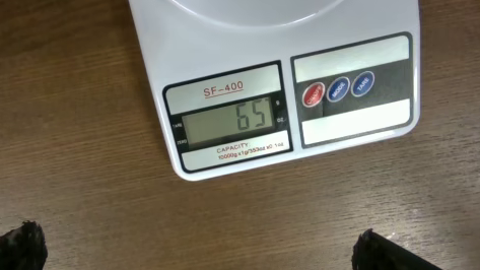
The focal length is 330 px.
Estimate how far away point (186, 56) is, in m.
0.18
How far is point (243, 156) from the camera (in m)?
0.20
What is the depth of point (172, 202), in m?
0.22
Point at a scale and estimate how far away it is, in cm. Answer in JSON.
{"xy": [282, 63], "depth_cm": 18.4}
